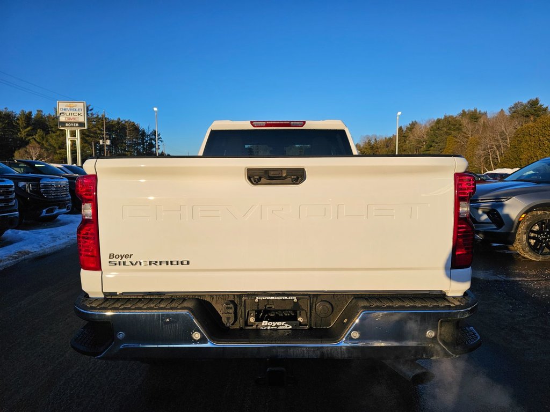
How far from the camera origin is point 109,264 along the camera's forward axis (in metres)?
2.18

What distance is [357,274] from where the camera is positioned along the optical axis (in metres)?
2.21

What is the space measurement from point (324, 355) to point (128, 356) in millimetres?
1189

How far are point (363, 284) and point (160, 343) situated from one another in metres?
1.29

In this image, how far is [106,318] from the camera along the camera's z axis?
211 centimetres

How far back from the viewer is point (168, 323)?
2129mm

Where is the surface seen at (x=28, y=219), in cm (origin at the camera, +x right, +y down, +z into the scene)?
(-722, 40, 1050)

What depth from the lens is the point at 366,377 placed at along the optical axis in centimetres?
280

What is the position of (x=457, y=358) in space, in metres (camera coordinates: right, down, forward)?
(1.58, 1.32, 3.11)

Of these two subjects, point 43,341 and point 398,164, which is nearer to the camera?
point 398,164

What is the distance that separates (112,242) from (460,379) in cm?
272

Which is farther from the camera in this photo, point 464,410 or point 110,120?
point 110,120

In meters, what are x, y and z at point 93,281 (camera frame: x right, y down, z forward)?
(-1.11, 0.47, 2.20)

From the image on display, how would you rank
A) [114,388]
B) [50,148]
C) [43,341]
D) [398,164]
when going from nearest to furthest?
1. [398,164]
2. [114,388]
3. [43,341]
4. [50,148]

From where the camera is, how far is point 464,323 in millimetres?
2379

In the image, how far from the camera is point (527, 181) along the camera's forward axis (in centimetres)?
672

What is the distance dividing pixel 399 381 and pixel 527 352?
4.42 feet

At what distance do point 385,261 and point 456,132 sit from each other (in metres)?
76.4

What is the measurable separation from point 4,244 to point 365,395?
325 inches

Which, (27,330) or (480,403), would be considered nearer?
(480,403)

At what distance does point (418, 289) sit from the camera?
2215 millimetres

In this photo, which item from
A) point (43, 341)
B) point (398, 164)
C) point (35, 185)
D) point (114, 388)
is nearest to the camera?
point (398, 164)

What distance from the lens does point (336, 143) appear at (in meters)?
4.48
